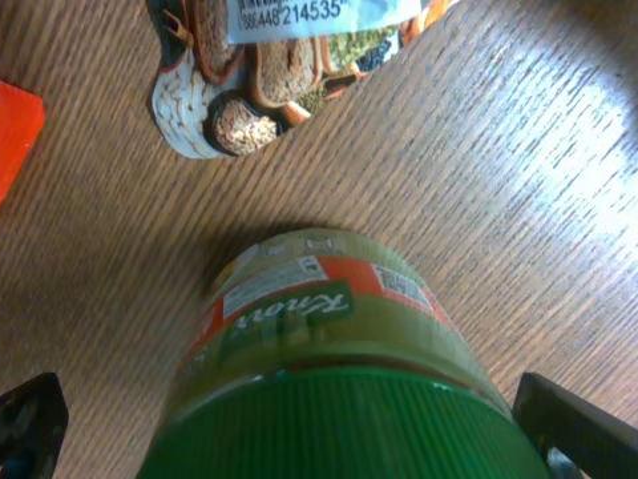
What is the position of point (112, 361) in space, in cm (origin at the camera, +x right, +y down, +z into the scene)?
(-6.3, 3.7, 12.7)

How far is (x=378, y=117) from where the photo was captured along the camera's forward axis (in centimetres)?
10.8

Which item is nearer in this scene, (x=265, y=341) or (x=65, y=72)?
(x=265, y=341)

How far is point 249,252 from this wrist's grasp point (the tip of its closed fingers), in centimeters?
3.6

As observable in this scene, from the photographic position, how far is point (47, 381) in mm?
81

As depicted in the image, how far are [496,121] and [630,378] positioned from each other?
0.10m

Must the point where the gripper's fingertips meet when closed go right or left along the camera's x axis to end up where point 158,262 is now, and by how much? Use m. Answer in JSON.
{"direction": "left", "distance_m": 0.039}

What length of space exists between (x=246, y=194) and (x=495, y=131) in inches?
2.59

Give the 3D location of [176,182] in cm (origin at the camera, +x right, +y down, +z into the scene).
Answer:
(-3.7, -1.5, 11.0)

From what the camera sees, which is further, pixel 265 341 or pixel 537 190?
pixel 537 190

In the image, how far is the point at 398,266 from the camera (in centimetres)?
10.1

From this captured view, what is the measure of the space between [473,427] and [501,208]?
0.08 meters

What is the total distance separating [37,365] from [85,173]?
2.51 inches

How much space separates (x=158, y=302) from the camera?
122mm

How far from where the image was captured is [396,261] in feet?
0.35

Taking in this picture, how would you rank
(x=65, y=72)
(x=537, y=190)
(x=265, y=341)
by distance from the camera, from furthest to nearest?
(x=537, y=190) → (x=65, y=72) → (x=265, y=341)

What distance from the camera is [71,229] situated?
0.368 ft

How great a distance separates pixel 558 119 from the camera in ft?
0.37

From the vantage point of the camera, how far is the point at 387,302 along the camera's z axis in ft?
0.25

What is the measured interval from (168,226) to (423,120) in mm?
72

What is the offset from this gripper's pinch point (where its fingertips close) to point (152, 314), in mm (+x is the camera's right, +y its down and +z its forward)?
(-43, -13, 28)

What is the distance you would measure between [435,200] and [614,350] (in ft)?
0.26

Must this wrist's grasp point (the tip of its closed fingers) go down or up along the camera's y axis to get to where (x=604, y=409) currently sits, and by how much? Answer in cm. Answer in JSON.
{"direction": "down", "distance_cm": 2.2}

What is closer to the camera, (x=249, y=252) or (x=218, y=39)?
(x=218, y=39)

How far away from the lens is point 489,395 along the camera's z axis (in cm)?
6.4

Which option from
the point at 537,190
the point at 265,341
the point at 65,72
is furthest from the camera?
the point at 537,190

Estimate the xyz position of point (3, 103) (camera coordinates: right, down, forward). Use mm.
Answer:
(-69, -30, 90)
